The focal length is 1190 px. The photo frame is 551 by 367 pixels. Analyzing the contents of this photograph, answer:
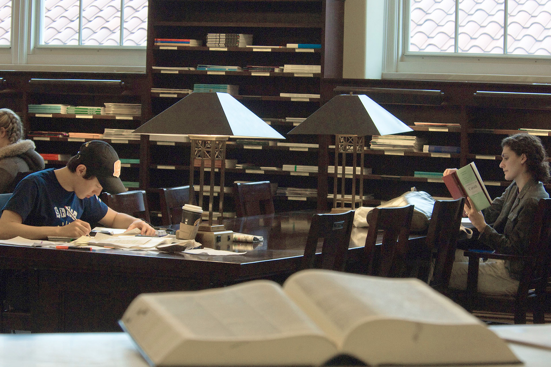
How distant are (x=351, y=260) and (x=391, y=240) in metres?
0.48

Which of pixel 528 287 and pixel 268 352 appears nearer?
pixel 268 352

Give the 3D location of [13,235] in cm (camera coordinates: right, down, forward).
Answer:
(-106, 21, 479)

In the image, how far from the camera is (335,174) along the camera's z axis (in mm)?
7082

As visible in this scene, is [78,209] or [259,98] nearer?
[78,209]

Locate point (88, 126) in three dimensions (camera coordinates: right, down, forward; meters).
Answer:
(-2.01, -0.61, 12.69)

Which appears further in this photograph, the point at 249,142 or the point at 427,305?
the point at 249,142

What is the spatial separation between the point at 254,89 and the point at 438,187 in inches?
85.9

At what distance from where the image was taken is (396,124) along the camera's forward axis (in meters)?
6.79

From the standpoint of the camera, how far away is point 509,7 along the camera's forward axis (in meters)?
11.5

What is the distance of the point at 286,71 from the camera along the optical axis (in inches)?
422

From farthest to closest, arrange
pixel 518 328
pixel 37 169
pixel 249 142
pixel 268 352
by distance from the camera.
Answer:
pixel 249 142 → pixel 37 169 → pixel 518 328 → pixel 268 352

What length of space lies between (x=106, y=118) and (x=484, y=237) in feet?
19.5

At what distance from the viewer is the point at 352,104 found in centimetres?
659

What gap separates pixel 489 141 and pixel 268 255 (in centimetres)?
657

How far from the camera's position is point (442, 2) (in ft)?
38.4

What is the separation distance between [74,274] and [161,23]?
23.9ft

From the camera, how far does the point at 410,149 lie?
404 inches

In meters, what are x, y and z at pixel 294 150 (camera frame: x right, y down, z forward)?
(0.18, -0.31, 11.36)

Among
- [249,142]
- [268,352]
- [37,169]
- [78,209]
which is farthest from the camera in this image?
[249,142]

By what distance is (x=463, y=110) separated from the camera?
10.00 m

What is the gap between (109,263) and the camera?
4.11 metres

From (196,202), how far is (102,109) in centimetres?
171
